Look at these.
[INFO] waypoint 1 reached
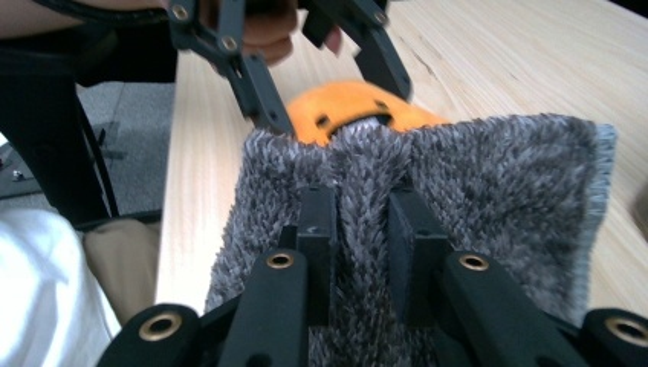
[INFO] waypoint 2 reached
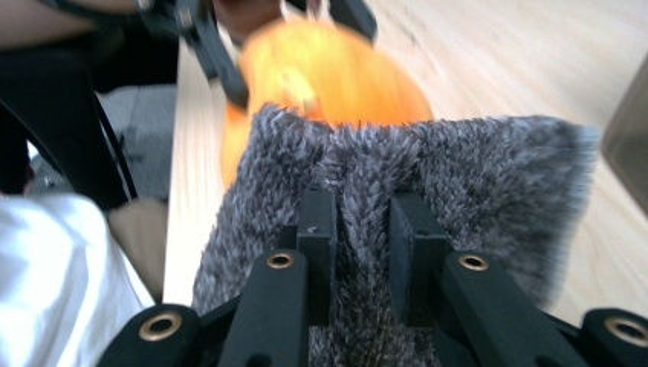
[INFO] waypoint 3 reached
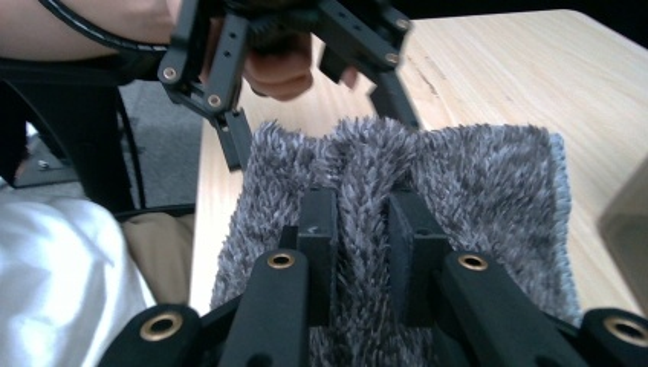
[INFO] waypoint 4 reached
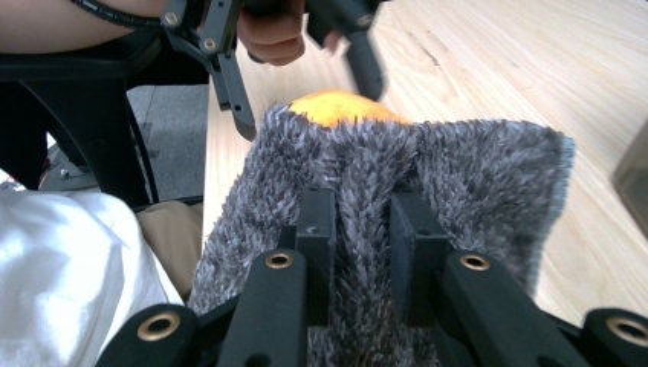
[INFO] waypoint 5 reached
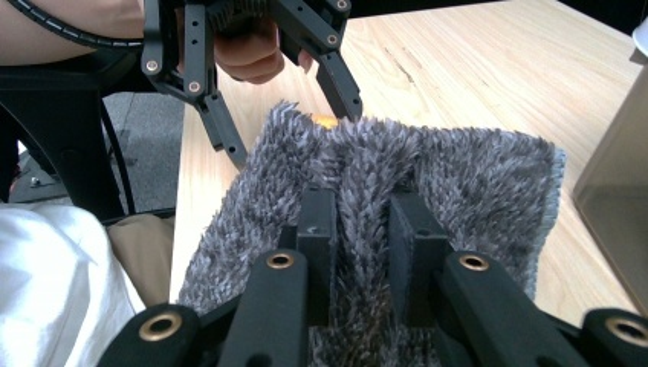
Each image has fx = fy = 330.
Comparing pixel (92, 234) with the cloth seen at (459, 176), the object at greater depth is pixel (92, 234).
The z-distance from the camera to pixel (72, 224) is 34.7 centimeters.
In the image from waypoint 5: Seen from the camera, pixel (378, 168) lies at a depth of 9.2 centimeters.
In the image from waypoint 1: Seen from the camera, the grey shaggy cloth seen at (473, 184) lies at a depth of 9.5 centimeters.
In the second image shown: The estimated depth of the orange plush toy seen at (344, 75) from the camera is 14.2 centimeters.
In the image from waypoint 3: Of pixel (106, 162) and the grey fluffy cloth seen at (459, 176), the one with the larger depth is pixel (106, 162).
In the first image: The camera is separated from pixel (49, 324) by 22.2 centimeters.
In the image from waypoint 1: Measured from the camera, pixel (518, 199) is 9.5 centimeters away.
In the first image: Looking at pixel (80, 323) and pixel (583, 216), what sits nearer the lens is pixel (583, 216).
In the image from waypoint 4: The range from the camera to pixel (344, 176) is 9.3 centimeters.
